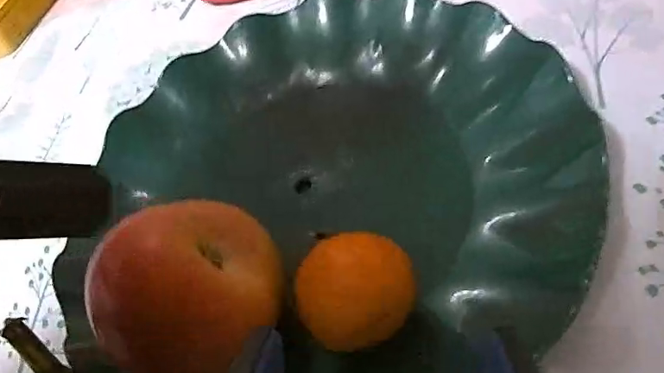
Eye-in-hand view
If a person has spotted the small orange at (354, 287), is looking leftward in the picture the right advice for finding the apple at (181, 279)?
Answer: Yes.
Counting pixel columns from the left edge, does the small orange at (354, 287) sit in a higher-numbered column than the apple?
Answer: Yes.
